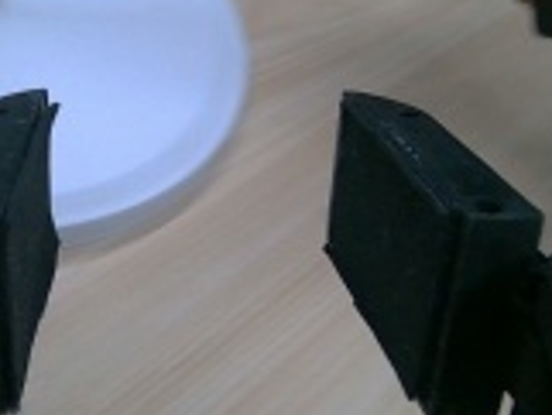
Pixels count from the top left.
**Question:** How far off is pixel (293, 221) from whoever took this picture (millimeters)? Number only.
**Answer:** 265

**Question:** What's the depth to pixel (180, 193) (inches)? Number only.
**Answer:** 9.7

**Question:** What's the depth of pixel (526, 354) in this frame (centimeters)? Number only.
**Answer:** 8.3

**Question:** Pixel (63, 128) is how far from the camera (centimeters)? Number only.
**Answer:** 23.4

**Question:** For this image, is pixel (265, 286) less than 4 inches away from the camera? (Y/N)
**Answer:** N

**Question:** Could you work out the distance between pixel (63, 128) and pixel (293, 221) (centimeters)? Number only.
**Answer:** 8.6

